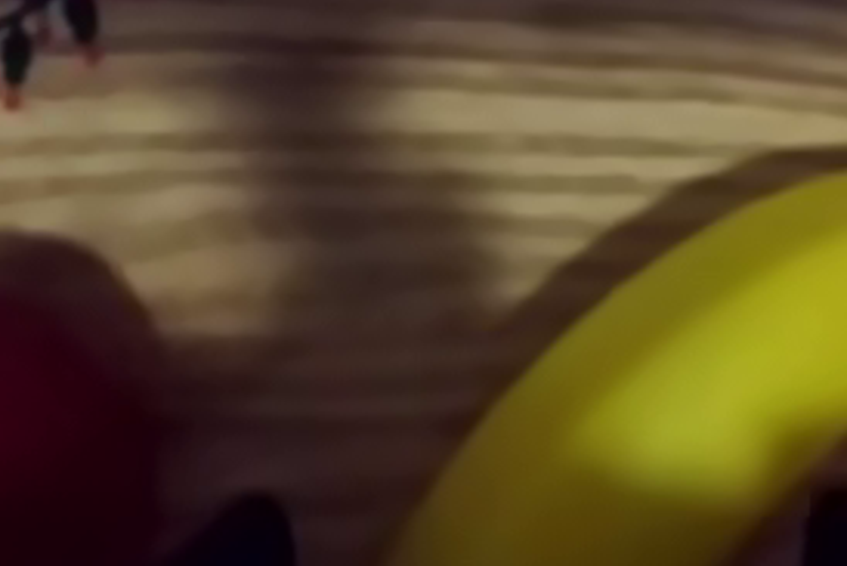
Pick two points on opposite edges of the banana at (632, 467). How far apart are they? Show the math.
Real span ~ 2.9 cm
Edges: (523, 377), (733, 551)
Apparent span = sqrt((733 - 523)**2 + (551 - 377)**2) = 273 px
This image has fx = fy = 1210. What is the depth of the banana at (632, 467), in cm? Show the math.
Depth = focal length * real span / apparent span = 1210 * 2.9 / 273 = 12.9 cm
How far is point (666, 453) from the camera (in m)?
0.123
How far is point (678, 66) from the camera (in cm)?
15.0
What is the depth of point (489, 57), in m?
0.149
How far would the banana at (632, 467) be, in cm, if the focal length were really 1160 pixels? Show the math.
Depth = focal length * real span / apparent span = 1160 * 2.9 / 273 = 12.3 cm
